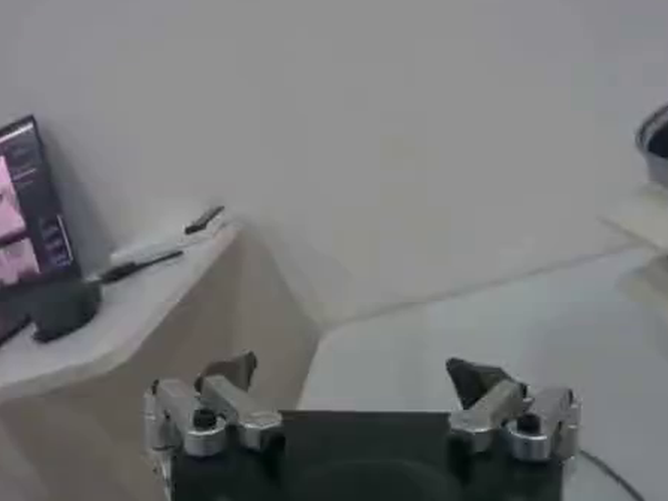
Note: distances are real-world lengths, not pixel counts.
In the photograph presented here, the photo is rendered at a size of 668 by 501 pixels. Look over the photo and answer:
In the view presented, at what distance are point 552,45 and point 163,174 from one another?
543mm

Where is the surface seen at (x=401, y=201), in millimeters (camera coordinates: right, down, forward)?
(92, -68, 679)

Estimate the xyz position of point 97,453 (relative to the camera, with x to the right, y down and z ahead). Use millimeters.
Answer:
(-447, 384, 928)

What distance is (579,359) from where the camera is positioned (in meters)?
0.501

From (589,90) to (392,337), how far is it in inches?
15.57

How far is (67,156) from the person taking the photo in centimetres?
72.8

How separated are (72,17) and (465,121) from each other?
21.47 inches

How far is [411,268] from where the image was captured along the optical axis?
0.711 metres

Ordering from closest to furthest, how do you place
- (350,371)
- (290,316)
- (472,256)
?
(350,371) → (472,256) → (290,316)

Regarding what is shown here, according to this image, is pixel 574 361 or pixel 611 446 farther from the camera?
pixel 574 361

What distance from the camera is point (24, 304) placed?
0.670m

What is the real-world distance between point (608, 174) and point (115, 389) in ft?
2.779

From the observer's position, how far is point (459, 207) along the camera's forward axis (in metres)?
0.671

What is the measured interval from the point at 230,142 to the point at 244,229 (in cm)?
12.8

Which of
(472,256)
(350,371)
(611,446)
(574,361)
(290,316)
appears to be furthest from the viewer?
(290,316)

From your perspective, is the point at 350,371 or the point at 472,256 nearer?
the point at 350,371

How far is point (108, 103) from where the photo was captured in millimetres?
691

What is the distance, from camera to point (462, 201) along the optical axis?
0.667 meters

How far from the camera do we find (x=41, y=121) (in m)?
0.715

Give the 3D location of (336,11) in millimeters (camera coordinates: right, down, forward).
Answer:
(4, -297, 605)

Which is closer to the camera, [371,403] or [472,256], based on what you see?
[371,403]

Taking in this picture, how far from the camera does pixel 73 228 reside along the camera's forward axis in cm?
76.7

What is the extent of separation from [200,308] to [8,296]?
11.32 inches
